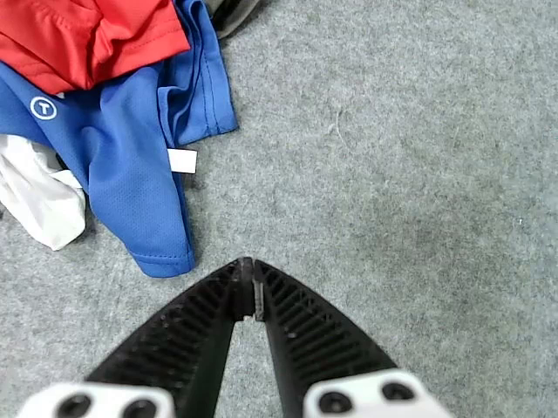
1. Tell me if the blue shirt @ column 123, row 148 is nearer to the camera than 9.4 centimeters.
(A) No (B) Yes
(A) No
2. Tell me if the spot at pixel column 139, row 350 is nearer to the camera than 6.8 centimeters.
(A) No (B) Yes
(A) No
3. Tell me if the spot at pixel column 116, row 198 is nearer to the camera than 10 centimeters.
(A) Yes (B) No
(B) No
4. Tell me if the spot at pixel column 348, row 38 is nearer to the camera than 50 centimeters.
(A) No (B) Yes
(B) Yes
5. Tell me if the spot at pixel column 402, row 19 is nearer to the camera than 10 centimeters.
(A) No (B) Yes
(A) No
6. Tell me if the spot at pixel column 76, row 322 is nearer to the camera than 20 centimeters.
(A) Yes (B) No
(B) No
